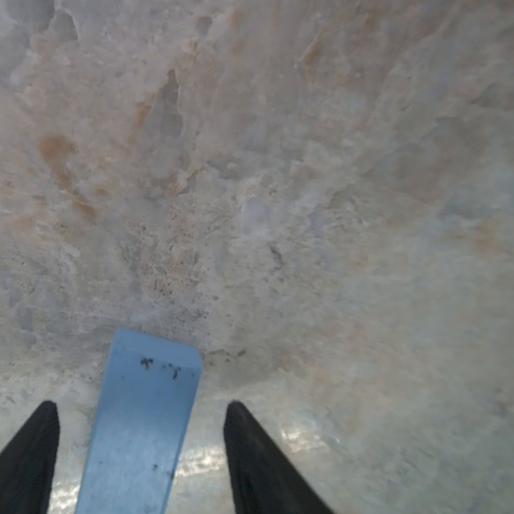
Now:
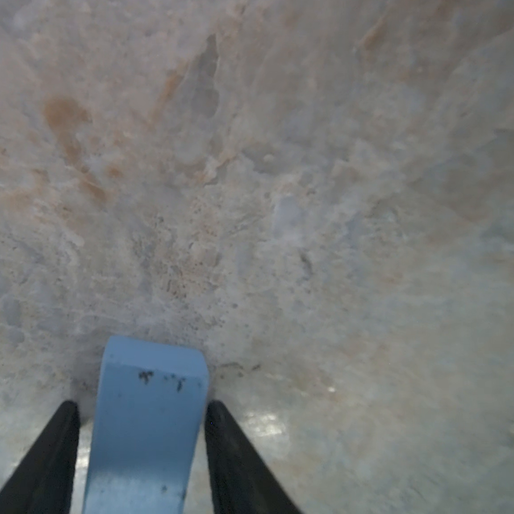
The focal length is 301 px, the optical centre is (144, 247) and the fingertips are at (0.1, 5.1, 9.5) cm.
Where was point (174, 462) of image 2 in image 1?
[166, 442]
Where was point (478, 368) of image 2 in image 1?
[456, 339]
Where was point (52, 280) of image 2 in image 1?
[56, 288]
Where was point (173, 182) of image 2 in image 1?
[151, 195]
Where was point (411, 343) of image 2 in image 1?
[386, 320]
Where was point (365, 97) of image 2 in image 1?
[311, 104]
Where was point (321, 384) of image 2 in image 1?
[304, 365]
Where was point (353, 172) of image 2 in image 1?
[309, 170]
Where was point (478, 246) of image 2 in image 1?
[437, 225]
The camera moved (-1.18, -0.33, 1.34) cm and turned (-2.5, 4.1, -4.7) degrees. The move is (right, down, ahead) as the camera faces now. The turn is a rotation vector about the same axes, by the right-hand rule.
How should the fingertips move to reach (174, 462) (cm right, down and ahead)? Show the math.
Match in image 1: (166, 442)
Lens distortion: small
With the camera's turn undone = (166, 442) rotated by (2.5, -4.1, 4.7) degrees = (129, 424)
Parallax in x = 129 - 174 = -45 px
Pixels from centre = 129 - 144 = -15 px
Depth = (focal length * move right - pixels from centre * move ahead) / parallax = (301 * (-1.18) - (-15) * 1.34) / (-45) = (-355.18 - (-20.1)) / (-45) = -335.08 / (-45) = 7.4 cm
Right of the camera ≈ 0.7 cm
Down from the camera ≈ 5.0 cm
Offset = (right, down, depth) - fingertips = (0.7, 5.0, 7.4) - (0.1, 5.1, 9.5) = (0.6, -0.1, -2.1) cm
Between the fingers? maybe
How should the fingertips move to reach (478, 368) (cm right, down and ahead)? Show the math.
Match in image 1: (456, 339)
Lens distortion: small
With the camera's turn undone = (456, 339) rotated by (2.5, -4.1, 4.7) degrees = (404, 342)
Parallax in x = 404 - 478 = -74 px
Pixels from centre = 404 - 144 = 260 px
Depth = (focal length * move right - pixels from centre * move ahead) / parallax = (301 * (-1.18) - 260 * 1.34) / (-74) = (-355.18 - 348.4) / (-74) = -703.58 / (-74) = 9.5 cm
Right of the camera ≈ 10.6 cm
Down from the camera ≈ 3.6 cm
Offset = (right, down, depth) - fingertips = (10.6, 3.6, 9.5) - (0.1, 5.1, 9.5) = (10.5, -1.5, 0.0) cm
Between the fingers? no
